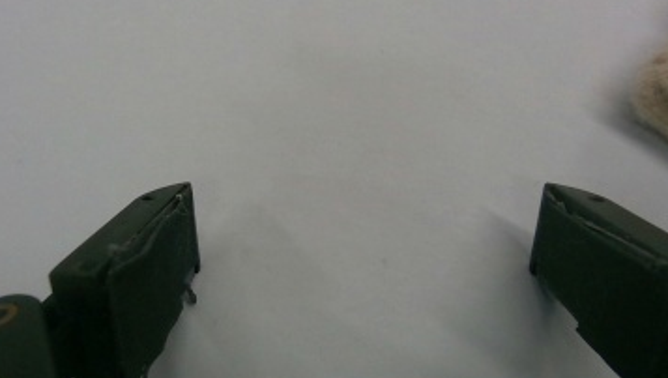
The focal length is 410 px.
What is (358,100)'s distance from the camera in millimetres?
132

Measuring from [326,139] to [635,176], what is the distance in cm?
9.3

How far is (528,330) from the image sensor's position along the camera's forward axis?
102 mm

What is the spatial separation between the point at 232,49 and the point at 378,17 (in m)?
0.054

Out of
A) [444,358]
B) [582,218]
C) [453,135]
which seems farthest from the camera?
[453,135]

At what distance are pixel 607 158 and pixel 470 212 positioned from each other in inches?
1.91

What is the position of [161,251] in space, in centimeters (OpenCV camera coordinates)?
(-3.1, 1.1, 7.3)

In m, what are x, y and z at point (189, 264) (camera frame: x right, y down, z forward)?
(-0.033, 0.017, 0.093)

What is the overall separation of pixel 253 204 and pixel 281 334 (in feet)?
0.118

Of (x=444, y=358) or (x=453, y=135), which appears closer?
(x=444, y=358)

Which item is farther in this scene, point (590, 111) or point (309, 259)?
point (590, 111)

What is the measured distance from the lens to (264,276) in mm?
107

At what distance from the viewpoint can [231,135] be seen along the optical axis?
0.411 feet

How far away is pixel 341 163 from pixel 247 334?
0.176 feet

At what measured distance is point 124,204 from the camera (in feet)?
0.376

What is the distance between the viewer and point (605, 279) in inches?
2.82

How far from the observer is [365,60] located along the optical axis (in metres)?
0.139

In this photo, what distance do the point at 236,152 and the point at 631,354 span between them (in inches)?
4.06

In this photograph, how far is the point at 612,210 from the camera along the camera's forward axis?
0.078 meters

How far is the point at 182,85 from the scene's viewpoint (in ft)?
0.439

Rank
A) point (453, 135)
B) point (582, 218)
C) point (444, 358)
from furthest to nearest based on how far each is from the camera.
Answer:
point (453, 135)
point (444, 358)
point (582, 218)

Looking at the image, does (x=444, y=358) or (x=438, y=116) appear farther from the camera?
(x=438, y=116)

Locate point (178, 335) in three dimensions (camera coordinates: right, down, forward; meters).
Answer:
(-0.038, 0.036, 0.100)
